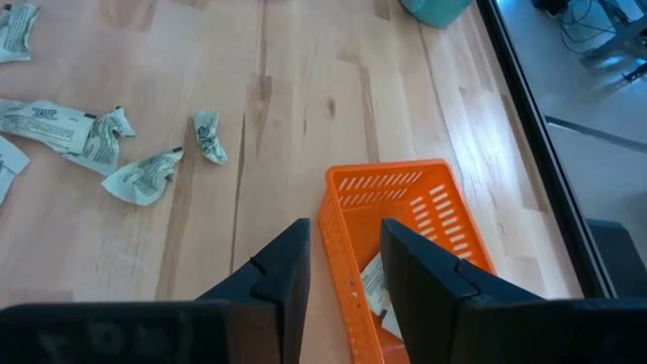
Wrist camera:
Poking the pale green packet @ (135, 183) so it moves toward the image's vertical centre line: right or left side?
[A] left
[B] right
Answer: A
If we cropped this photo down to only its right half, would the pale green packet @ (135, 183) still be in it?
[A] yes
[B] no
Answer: B
